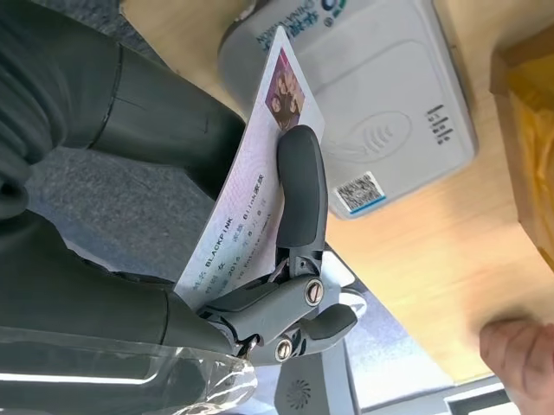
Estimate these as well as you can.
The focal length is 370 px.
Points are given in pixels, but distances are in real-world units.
Tell me the distance between the point at column 500, row 315 and the point at column 487, row 184.
0.217 m
If I'm looking through this camera, how far away is the point at column 500, row 315?
Looks like 0.390 m.
What depth does the camera see the point at column 156, row 17 at?
I'd estimate 0.164 m.
What depth does the camera see the point at column 160, row 220 at?
The depth is 1.279 m.
Estimate the extra distance from the camera to the point at column 170, row 240 compared with the point at column 454, row 22.
Something like 1.184 m.
For my depth test, please say which of the point at column 318, row 98 and the point at column 487, row 184 is the farther object.
The point at column 487, row 184 is the more distant one.
